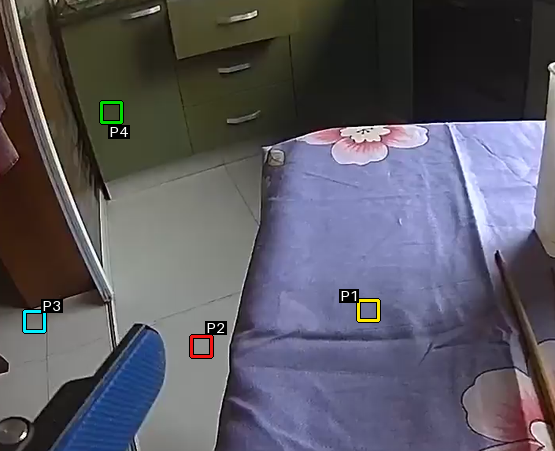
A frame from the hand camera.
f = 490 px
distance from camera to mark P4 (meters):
1.76
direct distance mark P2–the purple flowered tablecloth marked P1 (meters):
1.00
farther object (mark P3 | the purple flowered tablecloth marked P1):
mark P3
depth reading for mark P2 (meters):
1.29
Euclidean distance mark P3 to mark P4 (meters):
0.82
